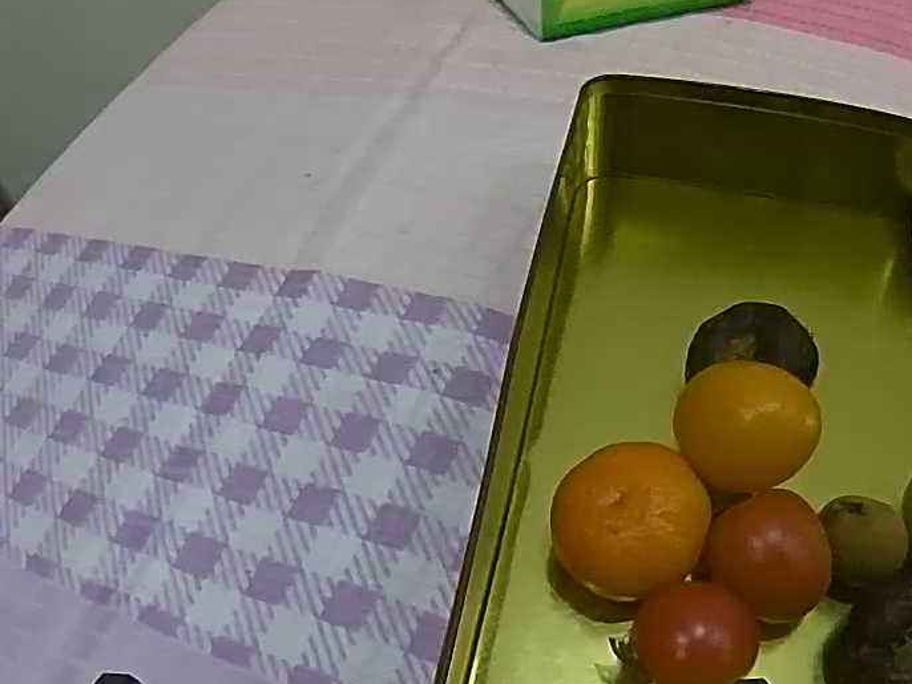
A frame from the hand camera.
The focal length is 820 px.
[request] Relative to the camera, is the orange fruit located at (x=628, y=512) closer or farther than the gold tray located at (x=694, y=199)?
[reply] Closer
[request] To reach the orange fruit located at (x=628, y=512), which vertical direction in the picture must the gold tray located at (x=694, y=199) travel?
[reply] Down
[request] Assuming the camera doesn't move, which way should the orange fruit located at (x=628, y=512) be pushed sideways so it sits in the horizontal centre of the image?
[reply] Left
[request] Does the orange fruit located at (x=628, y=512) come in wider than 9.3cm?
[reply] No
